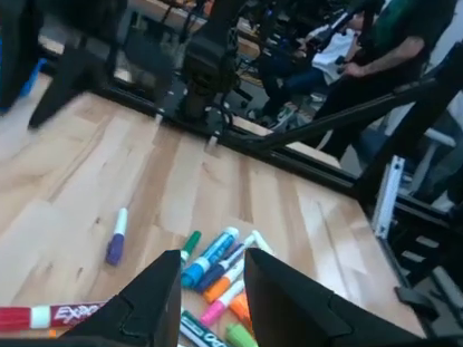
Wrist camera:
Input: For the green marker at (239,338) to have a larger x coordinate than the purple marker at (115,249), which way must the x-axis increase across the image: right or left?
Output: Right.
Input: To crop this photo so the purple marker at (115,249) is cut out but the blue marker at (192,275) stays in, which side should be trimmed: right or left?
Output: Left.
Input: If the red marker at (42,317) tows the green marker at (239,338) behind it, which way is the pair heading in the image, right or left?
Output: Left.
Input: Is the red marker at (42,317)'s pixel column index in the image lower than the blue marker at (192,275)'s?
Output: Yes.
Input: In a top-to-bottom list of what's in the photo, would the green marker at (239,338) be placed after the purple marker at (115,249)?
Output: Yes.
